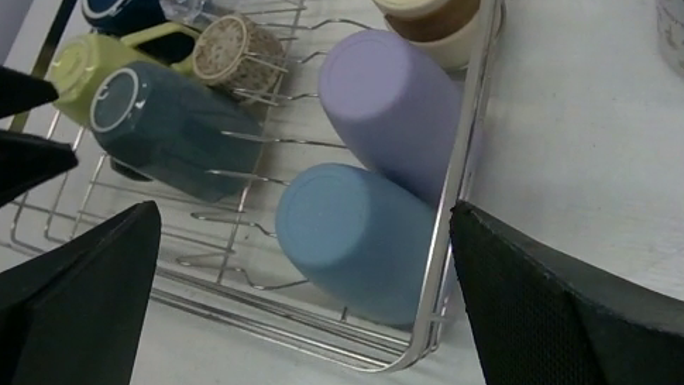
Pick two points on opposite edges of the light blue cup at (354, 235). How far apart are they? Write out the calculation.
Actual size: about 6.3 cm
Edges: (334, 297), (375, 175)
Apparent size = sqrt((375 - 334)^2 + (297 - 175)^2) = 129 px
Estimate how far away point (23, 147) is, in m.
0.27
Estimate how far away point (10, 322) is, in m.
0.07
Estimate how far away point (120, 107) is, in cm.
35.8
